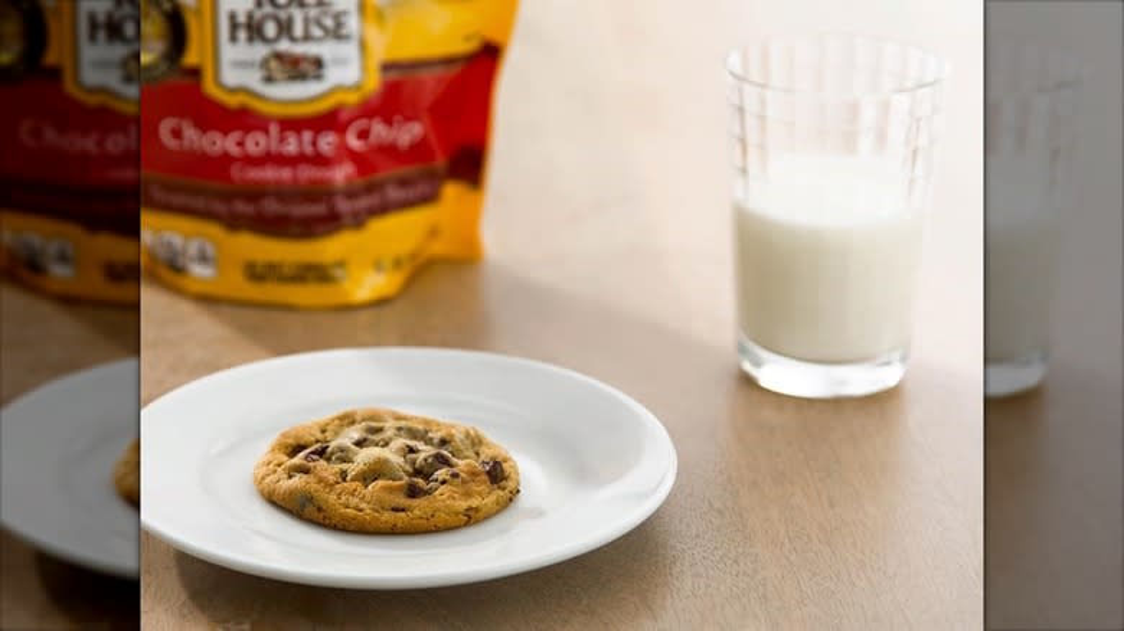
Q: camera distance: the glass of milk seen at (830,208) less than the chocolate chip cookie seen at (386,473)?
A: no
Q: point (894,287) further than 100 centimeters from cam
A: no
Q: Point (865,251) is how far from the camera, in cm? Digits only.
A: 73.0
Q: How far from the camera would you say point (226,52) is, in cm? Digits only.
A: 82.5
